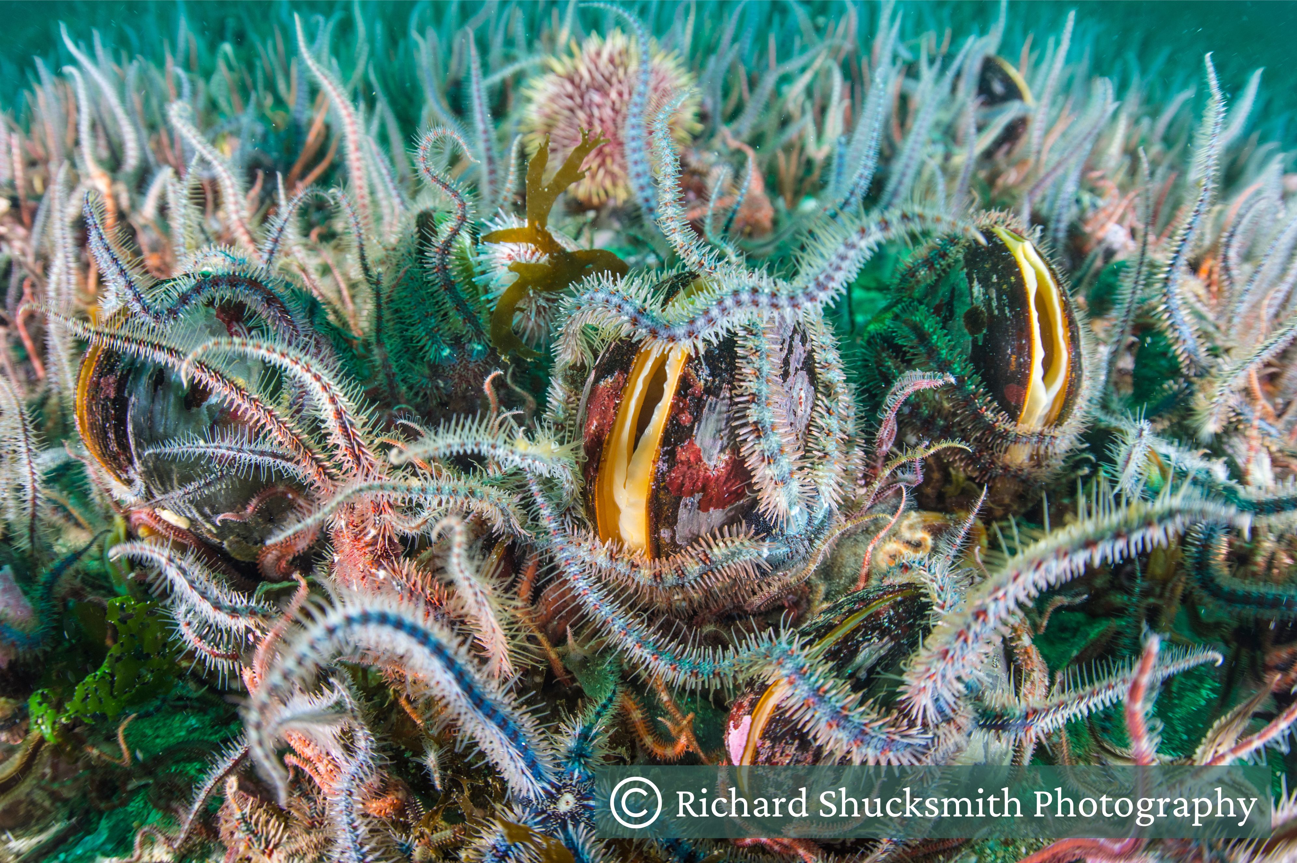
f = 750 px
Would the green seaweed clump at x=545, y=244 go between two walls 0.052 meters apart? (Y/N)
Y.
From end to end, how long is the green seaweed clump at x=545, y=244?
About 0.060 meters.
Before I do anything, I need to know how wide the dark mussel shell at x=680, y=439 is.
About 0.051 meters.
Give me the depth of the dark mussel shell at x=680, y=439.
About 0.156 meters.
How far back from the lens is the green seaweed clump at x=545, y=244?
About 0.195 meters.
